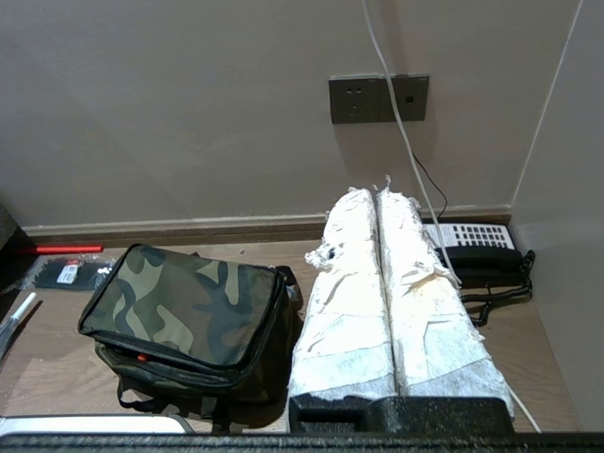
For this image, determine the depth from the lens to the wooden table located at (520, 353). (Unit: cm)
~74.3 centimetres.

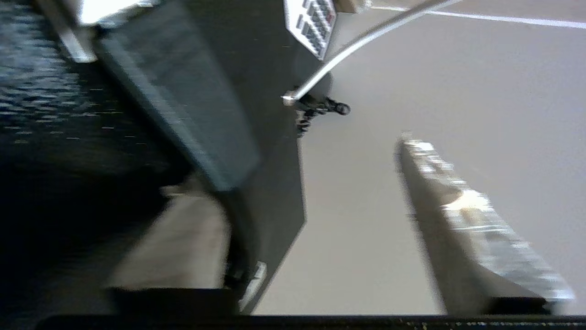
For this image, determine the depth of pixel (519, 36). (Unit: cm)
~35.0 centimetres.

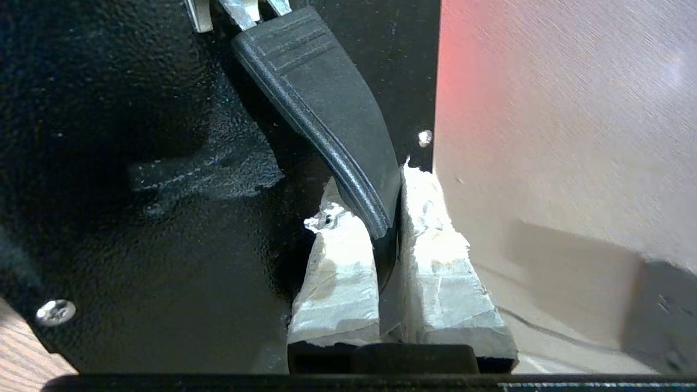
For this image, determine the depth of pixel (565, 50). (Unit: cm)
~25.4 centimetres.

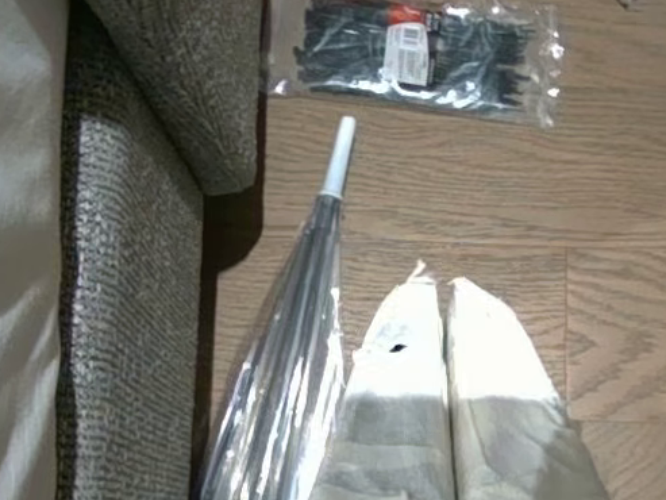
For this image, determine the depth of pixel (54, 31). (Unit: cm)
~33.9 centimetres.

